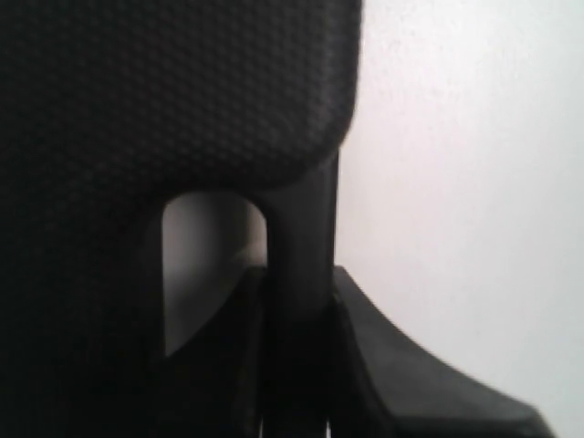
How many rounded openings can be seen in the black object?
There is one rounded opening.
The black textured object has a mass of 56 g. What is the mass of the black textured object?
Its mass is 56 g.
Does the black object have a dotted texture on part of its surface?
Yes, its upper part has a dotted texture.
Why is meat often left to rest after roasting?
To help it keep its juices
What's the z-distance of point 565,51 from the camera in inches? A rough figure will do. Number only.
5
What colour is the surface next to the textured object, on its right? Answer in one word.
White
